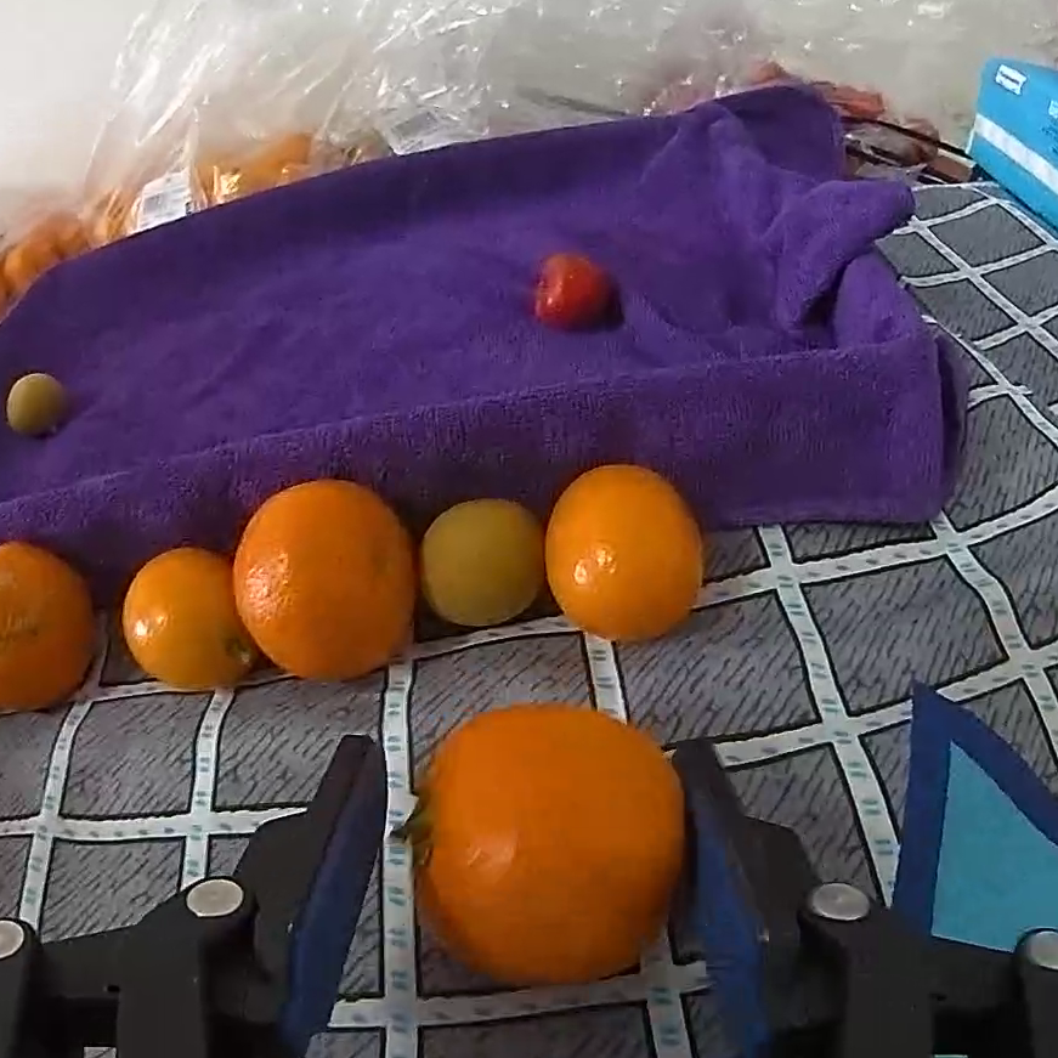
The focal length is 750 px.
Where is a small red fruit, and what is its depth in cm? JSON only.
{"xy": [570, 287], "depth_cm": 21.2}
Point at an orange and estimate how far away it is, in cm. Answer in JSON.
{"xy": [556, 841], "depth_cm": 8.8}
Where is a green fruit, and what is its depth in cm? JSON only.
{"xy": [37, 405], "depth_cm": 23.5}
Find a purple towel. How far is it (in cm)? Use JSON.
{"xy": [388, 346], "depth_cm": 23.3}
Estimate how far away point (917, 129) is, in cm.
29.9
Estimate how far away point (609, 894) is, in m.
0.086
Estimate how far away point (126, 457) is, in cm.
22.1
